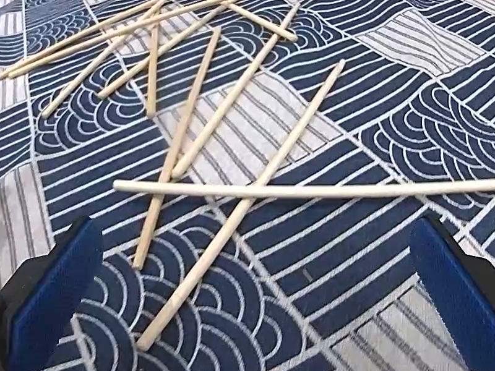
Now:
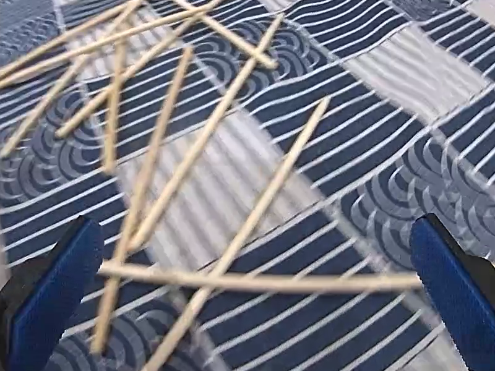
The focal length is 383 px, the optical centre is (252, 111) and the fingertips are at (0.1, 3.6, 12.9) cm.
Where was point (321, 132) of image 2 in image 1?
[339, 86]
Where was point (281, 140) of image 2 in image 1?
[304, 91]
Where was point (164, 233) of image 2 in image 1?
[204, 163]
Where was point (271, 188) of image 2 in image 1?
[299, 126]
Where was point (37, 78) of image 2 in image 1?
[74, 57]
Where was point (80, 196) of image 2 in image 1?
[122, 141]
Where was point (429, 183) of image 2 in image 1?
[437, 120]
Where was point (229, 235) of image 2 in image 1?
[264, 161]
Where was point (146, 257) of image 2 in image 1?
[189, 180]
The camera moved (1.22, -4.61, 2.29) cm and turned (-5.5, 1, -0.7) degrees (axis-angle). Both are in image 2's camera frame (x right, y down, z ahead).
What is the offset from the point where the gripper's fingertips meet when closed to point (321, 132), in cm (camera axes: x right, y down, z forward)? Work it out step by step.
In image 1: (339, 86)
Lens distortion: small
Without the rotation = (339, 86) rotated by (5.5, -1, 0.7) degrees = (333, 50)
Shift in y = 50 - 132 = -82 px
Pixels from centre = 50 - 111 = -61 px
Depth = (focal length · move down - pixels from centre · move ahead) / shift = (383 · (-4.61) - (-61) · 2.29) / (-82) = (-1765.63 - (-139.69)) / (-82) = -1625.94 / (-82) = 19.8 cm
Right of the camera = (x - centre x) · depth / focal length = (321 - 252) · 19.8 / 383 = 3.6 cm
Down from the camera = (y - centre y) · depth / focal length = (132 - 111) · 19.8 / 383 = 1.1 cm
Offset = (right, down, depth) - fingertips = (3.6, 1.1, 19.8) - (0.1, 3.6, 12.9) = (3.5, -2.5, 6.9) cm
Would the fingertips close on that exact spot? no
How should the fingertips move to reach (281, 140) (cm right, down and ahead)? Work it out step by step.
In image 1: (304, 91)
Lens distortion: small
Without the rotation = (304, 91) rotated by (5.5, -1, 0.7) degrees = (298, 55)
Shift in y = 55 - 140 = -85 px
Pixels from centre = 55 - 111 = -56 px
Depth = (focal length · move down - pixels from centre · move ahead) / shift = (383 · (-4.61) - (-56) · 2.29) / (-85) = (-1765.63 - (-128.24)) / (-85) = -1637.39 / (-85) = 19.3 cm
Right of the camera = (x - centre x) · depth / focal length = (281 - 252) · 19.3 / 383 = 1.5 cm
Down from the camera = (y - centre y) · depth / focal length = (140 - 111) · 19.3 / 383 = 1.5 cm
Offset = (right, down, depth) - fingertips = (1.5, 1.5, 19.3) - (0.1, 3.6, 12.9) = (1.4, -2.1, 6.4) cm
Would the fingertips close on that exact spot? no
